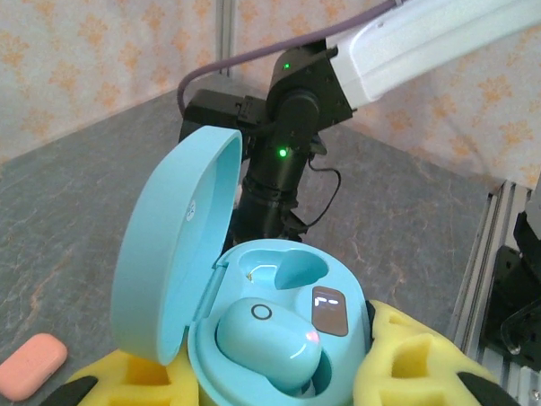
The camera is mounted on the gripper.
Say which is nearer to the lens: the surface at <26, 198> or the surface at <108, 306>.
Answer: The surface at <108, 306>
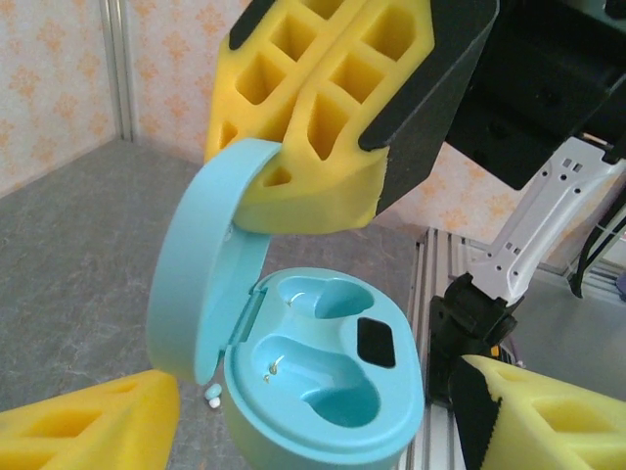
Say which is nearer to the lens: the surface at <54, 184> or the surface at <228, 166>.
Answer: The surface at <228, 166>
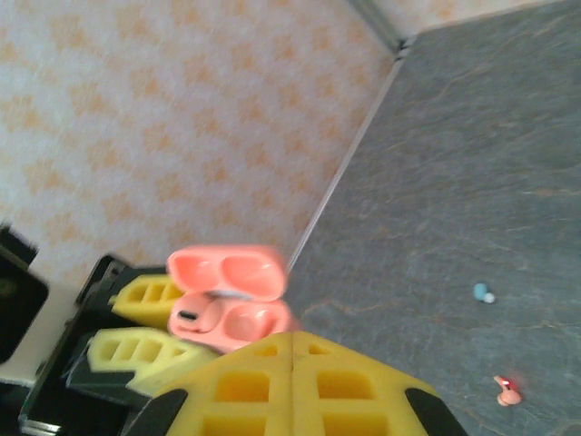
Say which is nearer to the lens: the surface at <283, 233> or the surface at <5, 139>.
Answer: The surface at <5, 139>
